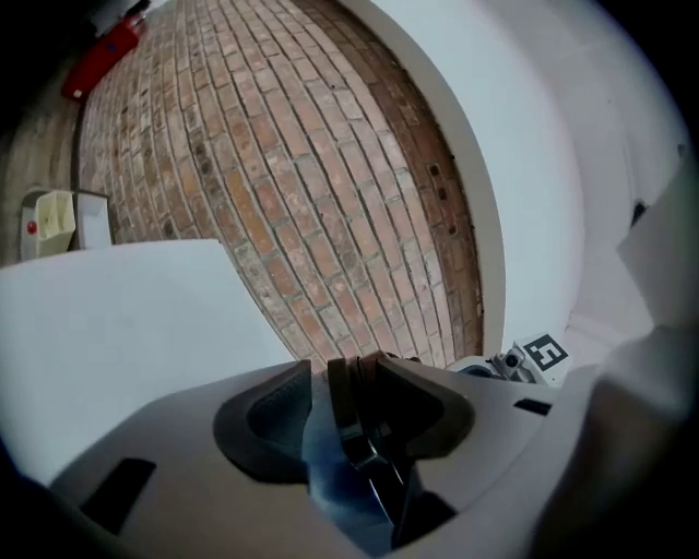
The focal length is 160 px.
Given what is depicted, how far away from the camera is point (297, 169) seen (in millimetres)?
347

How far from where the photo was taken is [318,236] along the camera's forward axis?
1.287ft

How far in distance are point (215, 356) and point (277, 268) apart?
24.0 centimetres

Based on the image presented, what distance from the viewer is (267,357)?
32.8cm

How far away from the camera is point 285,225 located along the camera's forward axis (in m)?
0.371

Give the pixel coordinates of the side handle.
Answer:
(366, 464)

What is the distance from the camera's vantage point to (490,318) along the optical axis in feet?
1.646

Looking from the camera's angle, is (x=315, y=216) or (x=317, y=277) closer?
(x=315, y=216)

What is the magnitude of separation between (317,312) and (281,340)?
5.19 inches

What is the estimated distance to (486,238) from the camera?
40.4cm

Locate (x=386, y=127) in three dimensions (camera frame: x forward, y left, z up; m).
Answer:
(0.357, -0.109, 0.418)

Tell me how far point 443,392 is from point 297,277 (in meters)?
0.391

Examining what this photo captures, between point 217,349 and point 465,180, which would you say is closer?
point 217,349

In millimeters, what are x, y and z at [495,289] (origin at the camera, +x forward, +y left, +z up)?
(441, -495, -40)

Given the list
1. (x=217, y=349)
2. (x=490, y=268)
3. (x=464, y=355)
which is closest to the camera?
(x=217, y=349)

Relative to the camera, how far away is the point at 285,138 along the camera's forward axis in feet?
1.056

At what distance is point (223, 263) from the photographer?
32.5 centimetres

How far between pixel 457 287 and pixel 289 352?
1.919ft
